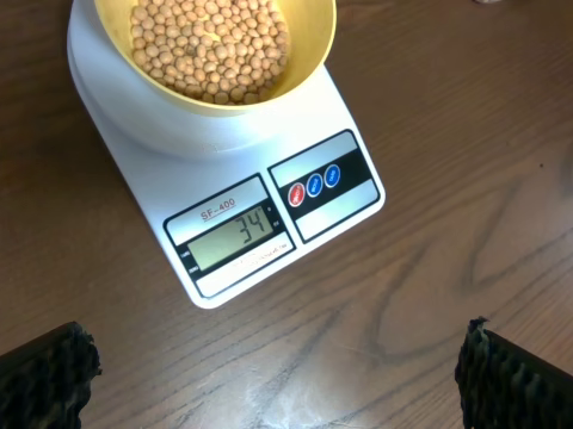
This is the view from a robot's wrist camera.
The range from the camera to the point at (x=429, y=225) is 0.302 m.
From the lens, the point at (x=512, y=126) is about 0.339 m away.
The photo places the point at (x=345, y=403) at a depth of 0.266 m.
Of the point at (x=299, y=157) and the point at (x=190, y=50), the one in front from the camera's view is the point at (x=190, y=50).
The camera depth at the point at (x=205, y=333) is 0.245 m.
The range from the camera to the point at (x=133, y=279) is 0.236 m.
